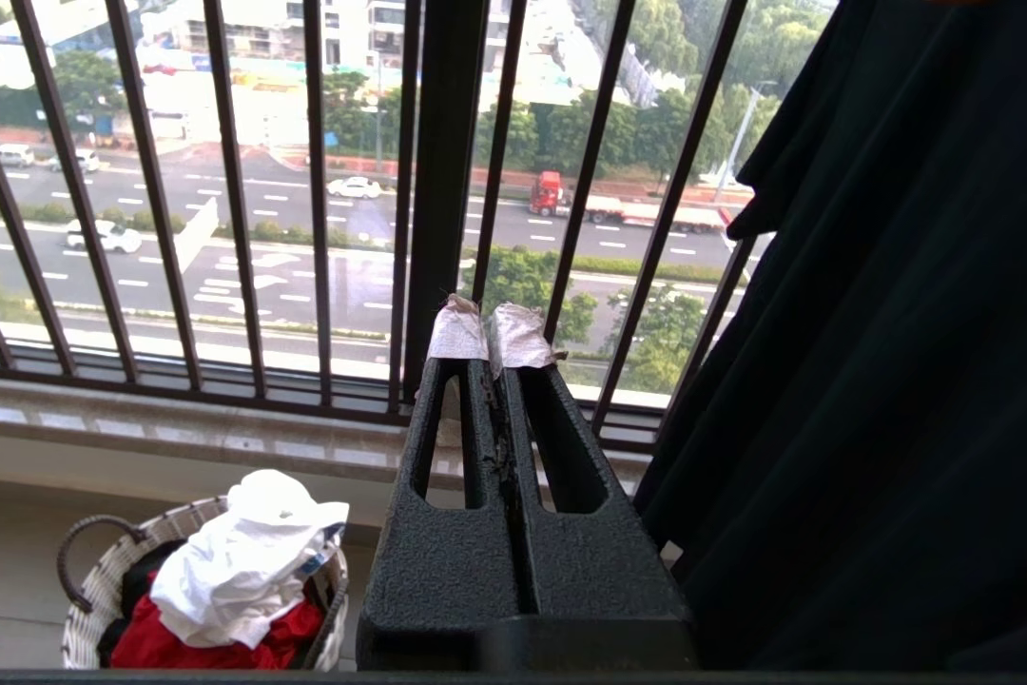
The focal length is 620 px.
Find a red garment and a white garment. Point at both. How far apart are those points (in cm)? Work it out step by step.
Red garment: pixel (149, 648), depth ≈ 82.8 cm
White garment: pixel (234, 574), depth ≈ 78.6 cm
Gap in the image plane ≈ 17.1 cm
Depth gap = 82.8 - 78.6 = 4.2 cm
Straight-line distance = √(gap in the image plane² + depth gap²) = √(17.1² + 4.2²) = 17.6 cm
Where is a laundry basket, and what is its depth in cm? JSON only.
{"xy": [94, 597], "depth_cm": 89.6}
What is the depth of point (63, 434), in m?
1.213
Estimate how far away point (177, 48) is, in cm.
84.3
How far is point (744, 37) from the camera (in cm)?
71.0
